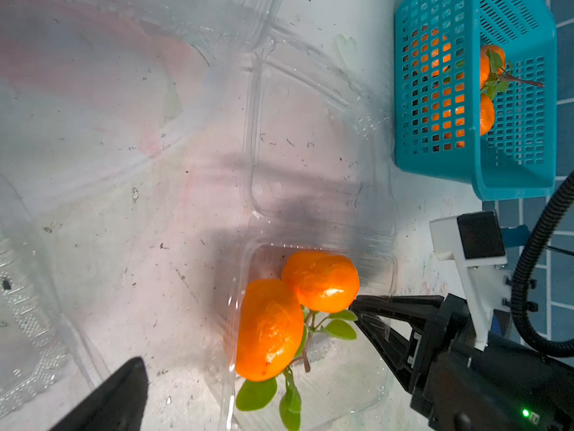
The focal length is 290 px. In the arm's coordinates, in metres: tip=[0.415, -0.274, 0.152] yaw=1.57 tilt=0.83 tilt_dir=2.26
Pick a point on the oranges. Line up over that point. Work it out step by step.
Oranges: pixel (290, 312)
Spot straight below the gripper: (163, 274)
Gap right in the picture ≈ 0.066 m
Gap up in the picture ≈ -0.025 m
Picture right, in the arm's axes = (cos(yaw), sin(yaw)) = (cos(1.57), sin(1.57)) = (0.001, 1.000)
Picture up, in the arm's axes = (-sin(yaw), cos(yaw)) = (-1.000, 0.001)
Move = gap right * picture right + gap up * picture up = 0.066 * (0.001, 1.000) + (-0.025) * (-1.000, 0.001) = (0.025, 0.066) m
Goal = tip + move = (0.415, -0.274) + (0.025, 0.066) = (0.440, -0.208) m
Length of the move = sqrt(0.025^2 + 0.066^2) = 0.071 m
Lined up before the move (within 0.02 m)? 0.071 >= 0.02, so no
